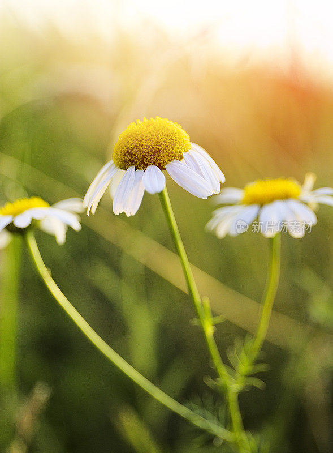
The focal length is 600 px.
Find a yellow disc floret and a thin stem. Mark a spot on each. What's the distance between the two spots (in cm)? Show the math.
Yellow disc floret: pixel (150, 144), depth ≈ 8.7 cm
Thin stem: pixel (113, 354), depth ≈ 9.3 cm
Gap in the image plane ≈ 3.2 cm
Depth gap = 9.3 - 8.7 = 0.6 cm
Total distance = sqrt(gap in the image plane^2 + depth gap^2) = sqrt(3.2^2 + 0.6^2) = 3.3 cm
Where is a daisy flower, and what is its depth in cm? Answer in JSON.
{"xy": [151, 165], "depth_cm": 8.6}
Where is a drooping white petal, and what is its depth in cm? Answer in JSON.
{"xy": [124, 190], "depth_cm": 8.4}
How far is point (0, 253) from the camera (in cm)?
12.4
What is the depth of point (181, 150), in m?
0.088
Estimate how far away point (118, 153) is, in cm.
8.9
